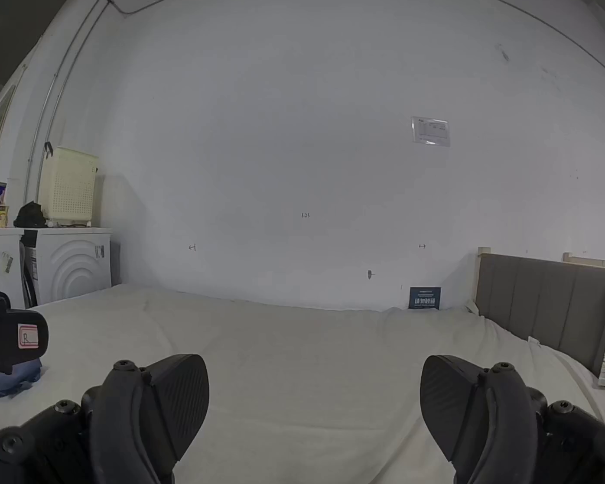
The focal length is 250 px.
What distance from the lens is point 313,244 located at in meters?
1.248

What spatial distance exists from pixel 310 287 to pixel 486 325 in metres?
0.852

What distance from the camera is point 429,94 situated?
45.37 inches

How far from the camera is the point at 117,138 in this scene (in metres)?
1.432

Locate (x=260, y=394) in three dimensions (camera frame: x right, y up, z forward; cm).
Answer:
(-9.6, -33.4, 47.0)

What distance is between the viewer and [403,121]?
117.9 cm

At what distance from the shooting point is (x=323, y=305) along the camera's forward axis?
4.070 feet

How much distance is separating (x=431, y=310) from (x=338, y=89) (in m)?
1.303

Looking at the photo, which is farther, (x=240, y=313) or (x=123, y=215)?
(x=123, y=215)

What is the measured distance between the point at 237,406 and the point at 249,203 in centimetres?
103.2

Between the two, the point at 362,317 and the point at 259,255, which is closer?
the point at 362,317

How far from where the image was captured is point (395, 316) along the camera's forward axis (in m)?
1.031

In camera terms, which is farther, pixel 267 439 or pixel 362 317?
pixel 362 317

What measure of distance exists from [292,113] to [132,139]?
117.6 cm

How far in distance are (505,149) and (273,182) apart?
1418 millimetres

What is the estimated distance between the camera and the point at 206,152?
1.325 meters

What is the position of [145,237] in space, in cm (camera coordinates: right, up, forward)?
(-101.2, 3.3, 138.7)

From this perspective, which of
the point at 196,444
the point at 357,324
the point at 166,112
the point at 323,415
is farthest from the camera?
the point at 166,112

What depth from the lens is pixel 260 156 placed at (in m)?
1.281

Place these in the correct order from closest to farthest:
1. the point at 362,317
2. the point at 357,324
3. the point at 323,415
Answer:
the point at 323,415
the point at 357,324
the point at 362,317

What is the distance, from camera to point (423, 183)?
46.16 inches

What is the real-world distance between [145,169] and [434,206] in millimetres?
1778

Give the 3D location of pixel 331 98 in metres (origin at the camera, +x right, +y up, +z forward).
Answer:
(0.157, 0.805, 1.227)
